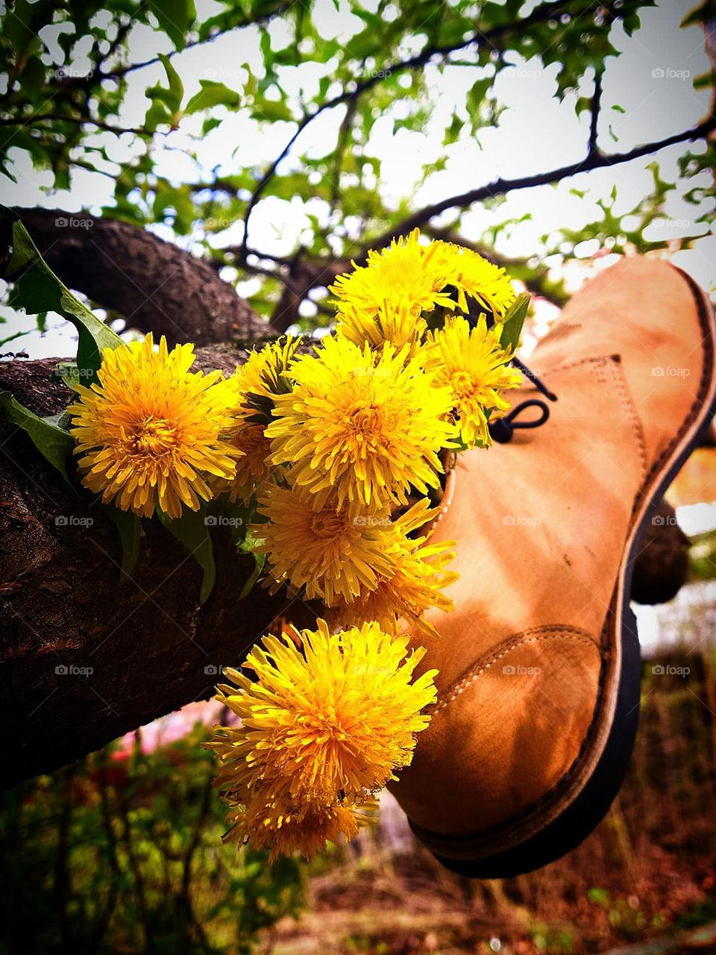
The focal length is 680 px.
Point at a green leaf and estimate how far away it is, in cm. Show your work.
Location: (195, 543)
Opposite edges: (183, 513), (213, 589)
Apparent span = sqrt((213 - 183)^2 + (589 - 513)^2) = 82 px
Physical span: about 1.8 cm
Distance = focal length * physical span / apparent span = 680 * 1.8 / 82 = 14.9 cm
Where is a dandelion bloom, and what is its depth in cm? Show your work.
Location: (318, 727)
Opposite edges: (234, 821), (404, 637)
Apparent span = sqrt((404 - 234)^2 + (821 - 637)^2) = 251 px
Physical span: about 4.9 cm
Distance = focal length * physical span / apparent span = 680 * 4.9 / 251 = 13.3 cm
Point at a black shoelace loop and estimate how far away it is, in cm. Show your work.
Location: (512, 418)
Opposite edges: (500, 443), (541, 381)
Apparent span = sqrt((541 - 500)^2 + (443 - 381)^2) = 74 px
Physical span: about 2.7 cm
Distance = focal length * physical span / apparent span = 680 * 2.7 / 74 = 24.8 cm
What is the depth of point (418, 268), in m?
0.155
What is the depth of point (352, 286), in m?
0.152
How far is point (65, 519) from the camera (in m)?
0.140
